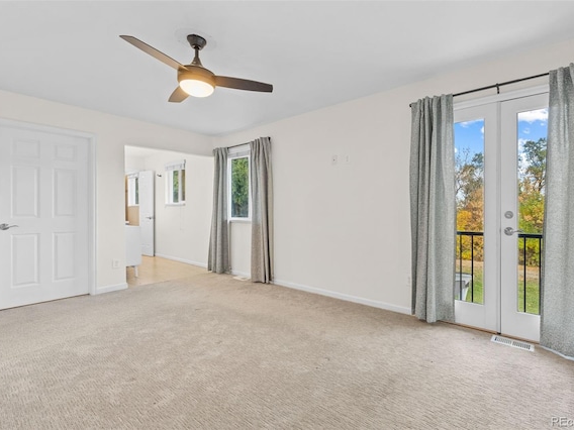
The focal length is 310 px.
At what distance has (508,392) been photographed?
6.06 ft

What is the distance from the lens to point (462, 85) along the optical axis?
290 cm

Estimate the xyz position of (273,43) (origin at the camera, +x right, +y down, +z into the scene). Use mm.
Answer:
(-108, -1364, 2446)

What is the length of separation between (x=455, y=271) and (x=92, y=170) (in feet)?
14.7

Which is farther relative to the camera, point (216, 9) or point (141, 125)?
point (141, 125)

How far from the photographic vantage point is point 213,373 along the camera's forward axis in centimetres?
209

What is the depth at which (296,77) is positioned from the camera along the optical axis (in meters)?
3.08

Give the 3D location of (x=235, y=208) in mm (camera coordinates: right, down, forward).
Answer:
(-903, -115, 5461)

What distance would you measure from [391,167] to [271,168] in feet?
6.29

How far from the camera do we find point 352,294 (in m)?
3.76

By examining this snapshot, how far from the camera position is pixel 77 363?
2.25 metres

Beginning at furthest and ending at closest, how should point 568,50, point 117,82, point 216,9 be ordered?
1. point 117,82
2. point 568,50
3. point 216,9

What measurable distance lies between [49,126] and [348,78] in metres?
3.57

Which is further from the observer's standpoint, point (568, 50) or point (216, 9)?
point (568, 50)

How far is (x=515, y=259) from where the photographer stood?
2636 millimetres

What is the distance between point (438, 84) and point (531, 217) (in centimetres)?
152

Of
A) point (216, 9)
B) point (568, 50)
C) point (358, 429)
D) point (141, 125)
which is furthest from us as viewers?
point (141, 125)

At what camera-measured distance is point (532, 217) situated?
8.41 feet

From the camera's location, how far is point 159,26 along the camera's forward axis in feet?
7.25

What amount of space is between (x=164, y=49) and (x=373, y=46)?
67.5 inches

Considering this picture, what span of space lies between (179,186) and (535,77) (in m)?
6.09

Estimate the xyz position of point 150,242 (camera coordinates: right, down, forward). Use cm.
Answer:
(-327, 67, 740)
